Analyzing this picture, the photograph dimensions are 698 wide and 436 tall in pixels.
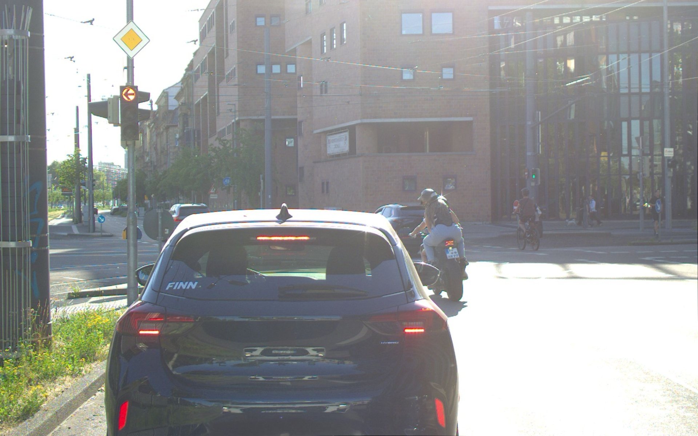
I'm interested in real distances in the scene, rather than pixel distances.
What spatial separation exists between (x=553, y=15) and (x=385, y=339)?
237 ft

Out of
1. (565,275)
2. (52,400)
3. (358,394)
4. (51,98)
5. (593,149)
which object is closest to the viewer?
(358,394)

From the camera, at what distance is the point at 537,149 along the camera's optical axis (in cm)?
7390

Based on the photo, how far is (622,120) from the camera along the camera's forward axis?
72.0 m

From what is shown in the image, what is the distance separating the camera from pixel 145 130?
1817 centimetres

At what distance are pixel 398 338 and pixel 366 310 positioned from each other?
0.76 feet

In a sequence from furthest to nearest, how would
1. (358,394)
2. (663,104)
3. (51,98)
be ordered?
1. (663,104)
2. (51,98)
3. (358,394)

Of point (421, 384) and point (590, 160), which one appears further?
point (590, 160)

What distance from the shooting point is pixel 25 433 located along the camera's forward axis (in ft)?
25.0

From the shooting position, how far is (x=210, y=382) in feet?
18.5

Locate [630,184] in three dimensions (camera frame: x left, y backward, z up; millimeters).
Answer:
(-16376, -71851, 1676)

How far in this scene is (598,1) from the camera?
74.3m

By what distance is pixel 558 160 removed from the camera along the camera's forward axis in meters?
73.4

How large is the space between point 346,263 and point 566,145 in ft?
225

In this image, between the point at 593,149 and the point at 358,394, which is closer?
the point at 358,394

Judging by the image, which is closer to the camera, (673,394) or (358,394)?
(358,394)

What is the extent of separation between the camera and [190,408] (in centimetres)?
565

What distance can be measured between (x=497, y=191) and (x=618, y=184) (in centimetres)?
717

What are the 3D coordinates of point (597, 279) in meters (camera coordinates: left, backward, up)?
(-4.86, -24.20, -1.28)

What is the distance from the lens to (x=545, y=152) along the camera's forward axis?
66.7 metres

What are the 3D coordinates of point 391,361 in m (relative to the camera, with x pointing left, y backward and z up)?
(-0.20, -5.55, -0.66)

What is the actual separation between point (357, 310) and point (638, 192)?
6828 cm

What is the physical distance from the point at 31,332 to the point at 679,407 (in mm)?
5461
